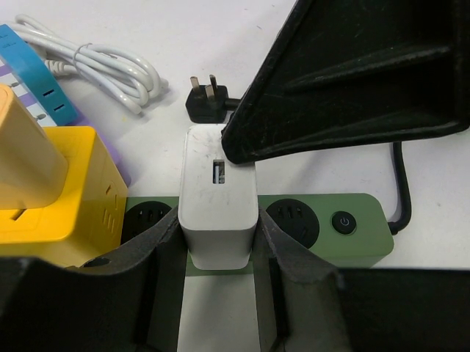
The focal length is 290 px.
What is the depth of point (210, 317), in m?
0.18
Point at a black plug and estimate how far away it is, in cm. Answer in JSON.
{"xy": [206, 108], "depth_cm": 25.3}
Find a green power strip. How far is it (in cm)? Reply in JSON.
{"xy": [358, 249], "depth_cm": 17.8}
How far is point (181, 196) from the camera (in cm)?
11.4
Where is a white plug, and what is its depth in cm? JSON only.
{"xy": [217, 210], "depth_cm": 11.1}
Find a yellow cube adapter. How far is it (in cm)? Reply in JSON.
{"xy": [67, 232], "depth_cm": 11.2}
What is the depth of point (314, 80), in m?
0.09
